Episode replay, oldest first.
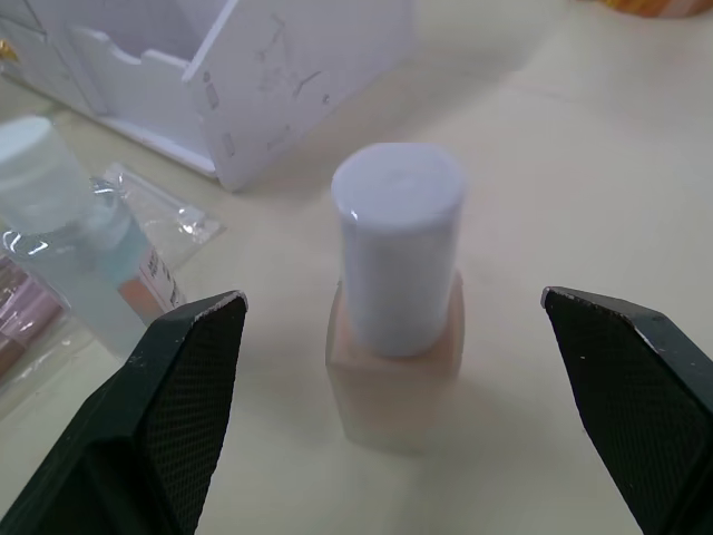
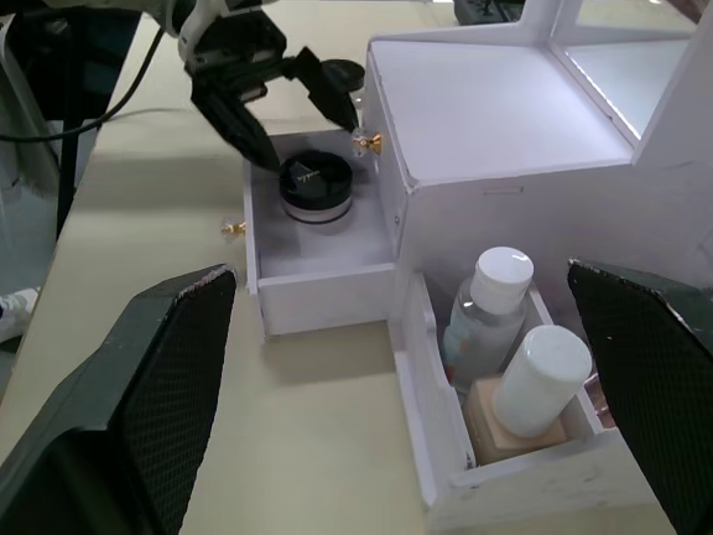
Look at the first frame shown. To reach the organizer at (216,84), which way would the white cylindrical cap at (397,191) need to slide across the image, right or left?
left
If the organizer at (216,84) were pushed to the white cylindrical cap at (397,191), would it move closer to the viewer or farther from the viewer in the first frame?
closer
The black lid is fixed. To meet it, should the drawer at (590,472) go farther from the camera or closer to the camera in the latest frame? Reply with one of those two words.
farther
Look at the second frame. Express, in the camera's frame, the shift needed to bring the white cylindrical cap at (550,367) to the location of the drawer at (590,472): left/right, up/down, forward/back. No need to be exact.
30 mm to the right, then 52 mm down, then 33 mm forward
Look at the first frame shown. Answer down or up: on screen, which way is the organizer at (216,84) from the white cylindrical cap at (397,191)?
up
